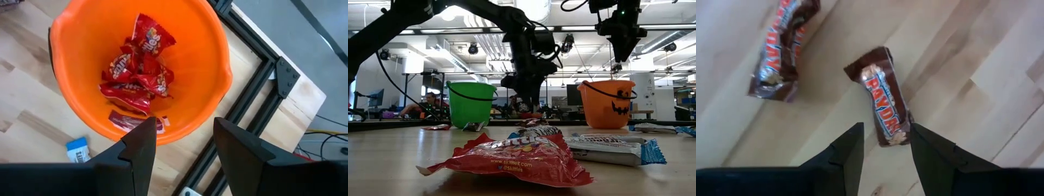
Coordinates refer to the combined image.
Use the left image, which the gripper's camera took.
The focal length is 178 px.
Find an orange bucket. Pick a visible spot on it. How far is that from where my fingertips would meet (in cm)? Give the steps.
Where the fingertips would meet: pixel (190, 127), depth ≈ 10.9 cm
Orange bucket: pixel (217, 49), depth ≈ 19.1 cm
Ahead = object depth - fingertip depth = 19.1 - 10.9 = 8.2 cm
Right of the fingertips ≈ 3.8 cm
Down from the fingertips ≈ -6.9 cm
Straight-line distance = √(ahead² + right² + down²) = √(8.2² + 3.8² + (-6.9)²) = 11.4 cm
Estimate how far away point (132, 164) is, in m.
0.06
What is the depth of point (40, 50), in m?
0.26
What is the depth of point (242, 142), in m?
0.07
